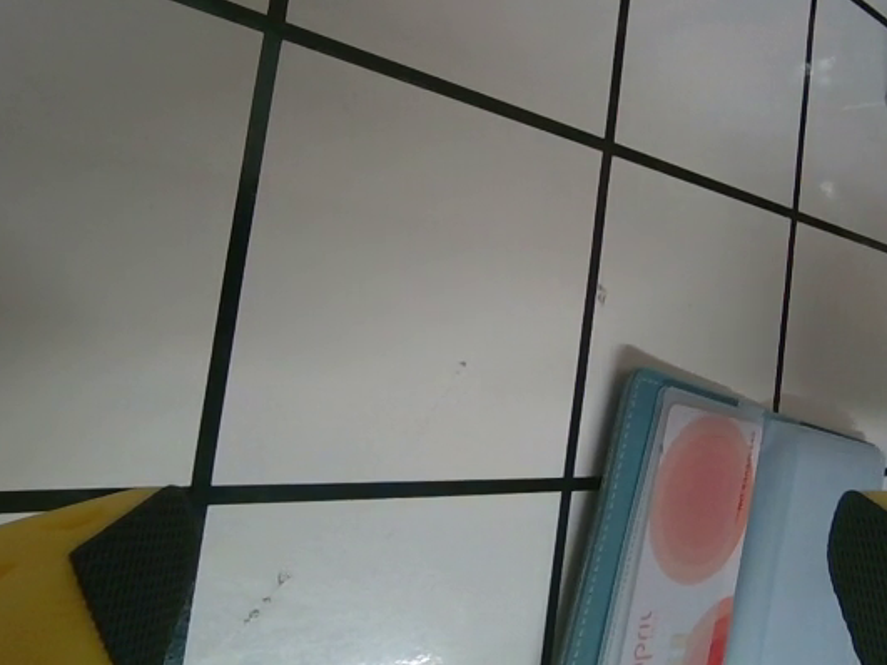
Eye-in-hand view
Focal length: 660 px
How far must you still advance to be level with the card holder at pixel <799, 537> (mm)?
104 millimetres.
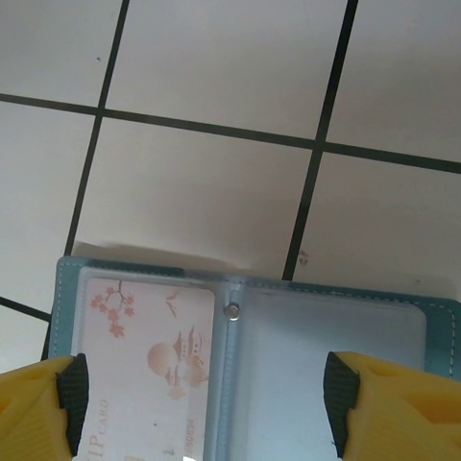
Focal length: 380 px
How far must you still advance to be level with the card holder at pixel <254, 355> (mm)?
37 millimetres.
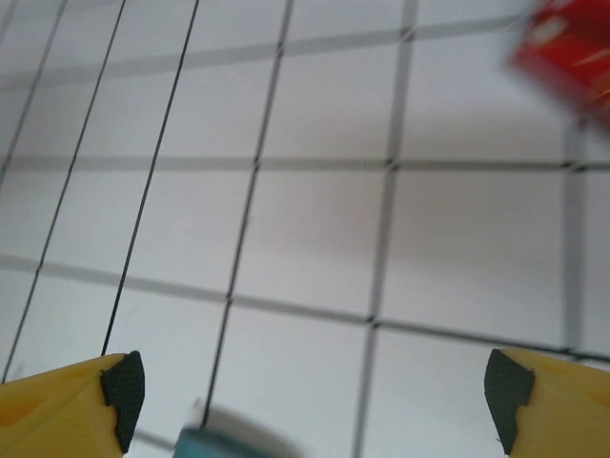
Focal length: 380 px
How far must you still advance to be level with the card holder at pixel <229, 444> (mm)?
76 millimetres.
